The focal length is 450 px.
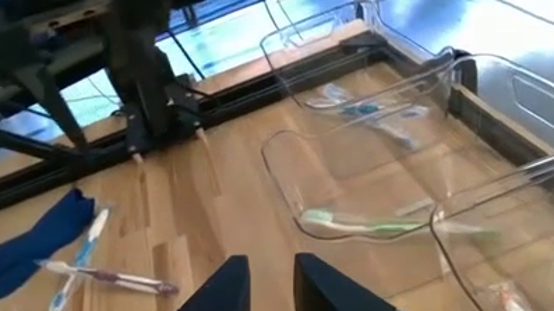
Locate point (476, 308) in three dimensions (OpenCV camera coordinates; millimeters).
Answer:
(163, 126, 377)

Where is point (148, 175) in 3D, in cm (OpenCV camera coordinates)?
(-19.2, 2.9, 66.3)

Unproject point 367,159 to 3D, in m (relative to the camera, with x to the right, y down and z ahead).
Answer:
(0.108, 0.006, 0.561)

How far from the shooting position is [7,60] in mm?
223

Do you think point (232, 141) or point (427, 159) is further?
point (232, 141)

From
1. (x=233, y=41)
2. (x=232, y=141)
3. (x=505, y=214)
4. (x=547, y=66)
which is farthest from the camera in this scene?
(x=233, y=41)

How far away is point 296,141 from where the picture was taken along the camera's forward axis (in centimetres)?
63.5

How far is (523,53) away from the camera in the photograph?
227.3cm

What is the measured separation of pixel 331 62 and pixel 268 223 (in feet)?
1.061

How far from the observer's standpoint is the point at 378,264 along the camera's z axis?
0.435 meters

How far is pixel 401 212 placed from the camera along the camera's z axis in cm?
48.3

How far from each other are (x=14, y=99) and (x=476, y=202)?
1.373 feet

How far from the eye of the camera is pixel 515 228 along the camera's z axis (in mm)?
432

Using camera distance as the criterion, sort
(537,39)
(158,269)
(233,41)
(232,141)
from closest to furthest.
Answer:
(158,269) → (232,141) → (537,39) → (233,41)

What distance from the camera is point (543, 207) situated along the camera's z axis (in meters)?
0.443

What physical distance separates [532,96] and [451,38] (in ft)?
7.454

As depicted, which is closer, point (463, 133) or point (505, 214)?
point (505, 214)

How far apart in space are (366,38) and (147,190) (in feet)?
1.390

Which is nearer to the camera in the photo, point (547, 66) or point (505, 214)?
point (505, 214)

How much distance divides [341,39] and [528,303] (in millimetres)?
512

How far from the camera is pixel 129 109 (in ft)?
2.489

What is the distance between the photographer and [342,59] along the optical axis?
2.414 feet

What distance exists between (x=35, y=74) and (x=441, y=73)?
1.535ft
